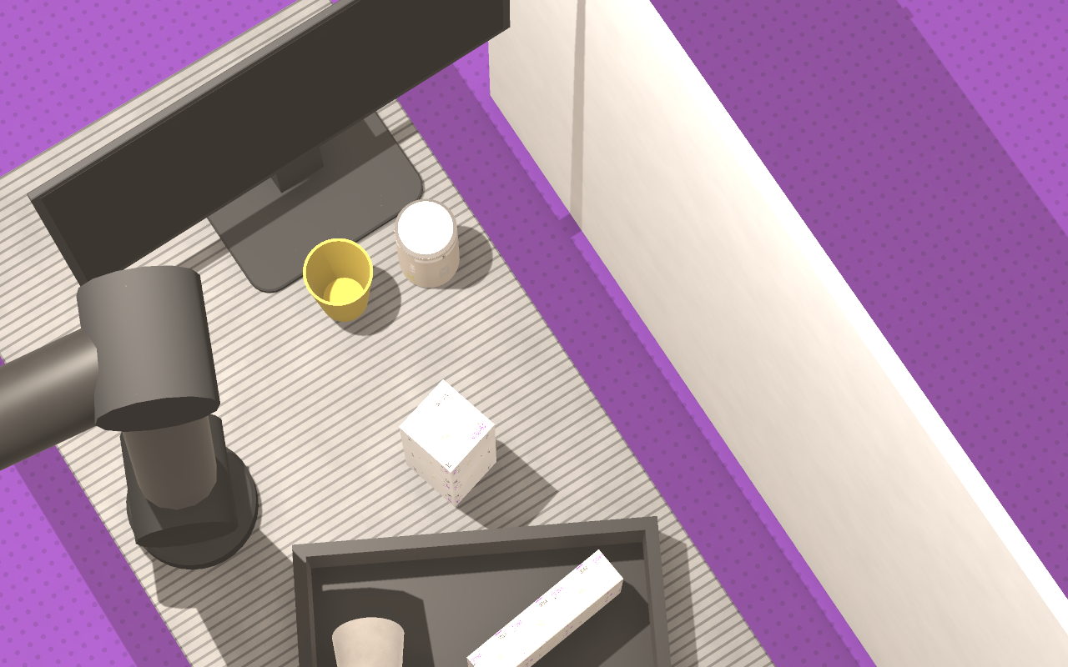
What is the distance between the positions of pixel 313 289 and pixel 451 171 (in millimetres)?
904

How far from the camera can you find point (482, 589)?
2927 millimetres

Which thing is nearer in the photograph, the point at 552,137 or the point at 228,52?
the point at 228,52

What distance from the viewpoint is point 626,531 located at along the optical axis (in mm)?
2871

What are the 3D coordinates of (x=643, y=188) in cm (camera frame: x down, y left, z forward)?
(-17.3, -13.0, 328.3)

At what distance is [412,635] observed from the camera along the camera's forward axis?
2.914 metres

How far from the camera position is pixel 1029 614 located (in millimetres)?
2776

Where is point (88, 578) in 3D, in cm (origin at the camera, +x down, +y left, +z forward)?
(32.5, 59.2, 367.2)

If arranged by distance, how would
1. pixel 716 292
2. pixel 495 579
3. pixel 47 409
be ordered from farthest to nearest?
pixel 716 292
pixel 495 579
pixel 47 409

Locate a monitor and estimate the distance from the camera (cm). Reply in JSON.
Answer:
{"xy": [269, 145], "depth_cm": 283.9}

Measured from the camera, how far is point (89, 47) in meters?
3.859

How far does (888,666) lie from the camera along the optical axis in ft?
11.739

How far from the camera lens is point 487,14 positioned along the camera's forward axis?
2.892m

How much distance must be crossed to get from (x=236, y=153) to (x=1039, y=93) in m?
1.457

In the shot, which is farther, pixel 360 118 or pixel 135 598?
pixel 135 598

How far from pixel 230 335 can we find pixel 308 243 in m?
0.131

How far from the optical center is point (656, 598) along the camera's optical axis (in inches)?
112.31

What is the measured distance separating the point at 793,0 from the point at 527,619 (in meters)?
1.351

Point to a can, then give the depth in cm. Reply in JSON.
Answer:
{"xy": [427, 243], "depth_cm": 289.8}
